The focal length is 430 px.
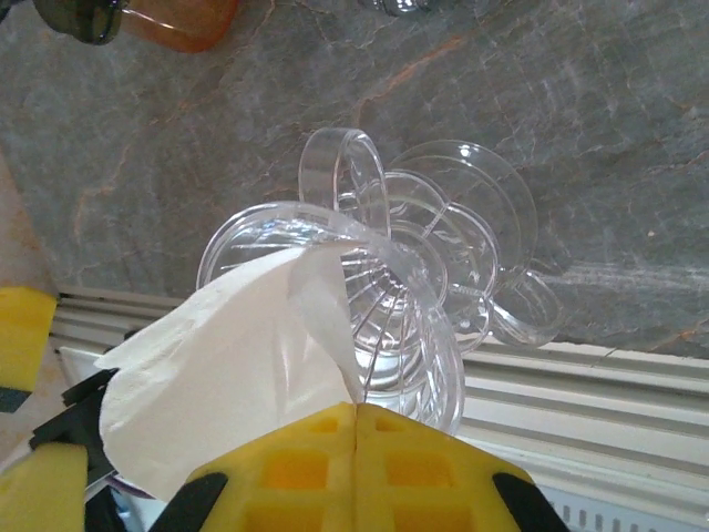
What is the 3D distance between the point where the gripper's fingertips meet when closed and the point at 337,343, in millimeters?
25

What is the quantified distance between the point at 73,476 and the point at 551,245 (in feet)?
0.84

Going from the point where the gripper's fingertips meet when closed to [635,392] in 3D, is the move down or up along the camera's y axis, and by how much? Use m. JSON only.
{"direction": "down", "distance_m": 0.048}

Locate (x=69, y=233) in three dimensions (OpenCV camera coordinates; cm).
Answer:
(-35.1, -3.5, 52.0)

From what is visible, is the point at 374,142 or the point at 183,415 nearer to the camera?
the point at 183,415

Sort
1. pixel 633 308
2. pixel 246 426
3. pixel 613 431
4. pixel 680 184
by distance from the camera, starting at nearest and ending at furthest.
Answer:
pixel 246 426 → pixel 680 184 → pixel 633 308 → pixel 613 431

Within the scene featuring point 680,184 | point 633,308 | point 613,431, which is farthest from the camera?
point 613,431

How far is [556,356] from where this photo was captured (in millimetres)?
289

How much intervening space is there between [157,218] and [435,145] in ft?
0.97

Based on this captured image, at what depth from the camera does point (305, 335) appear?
0.12 meters

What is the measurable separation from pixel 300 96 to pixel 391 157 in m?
0.08

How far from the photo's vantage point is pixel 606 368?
0.904ft

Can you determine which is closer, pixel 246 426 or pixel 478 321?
pixel 246 426

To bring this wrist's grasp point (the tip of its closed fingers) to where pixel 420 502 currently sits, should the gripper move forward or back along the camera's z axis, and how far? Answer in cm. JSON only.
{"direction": "back", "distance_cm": 3.6}

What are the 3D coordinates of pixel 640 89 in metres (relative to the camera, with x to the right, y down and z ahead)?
(0.143, -0.088, 0.217)

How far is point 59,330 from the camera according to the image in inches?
24.59

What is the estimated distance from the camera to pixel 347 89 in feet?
0.95

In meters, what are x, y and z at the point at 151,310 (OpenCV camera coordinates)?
(-0.240, 0.056, 0.497)

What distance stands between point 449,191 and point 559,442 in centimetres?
19.9

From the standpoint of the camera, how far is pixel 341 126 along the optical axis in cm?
30.2

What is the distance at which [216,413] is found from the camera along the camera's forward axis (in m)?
0.12

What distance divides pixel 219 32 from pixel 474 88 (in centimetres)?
18.7

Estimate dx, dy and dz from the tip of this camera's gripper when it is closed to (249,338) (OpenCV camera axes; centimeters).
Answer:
(-3.1, -1.4, 2.7)

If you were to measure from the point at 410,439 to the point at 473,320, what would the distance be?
0.24 meters

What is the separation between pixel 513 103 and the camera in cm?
24.6

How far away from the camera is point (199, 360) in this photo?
12.0cm

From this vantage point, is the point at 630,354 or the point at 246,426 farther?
the point at 630,354
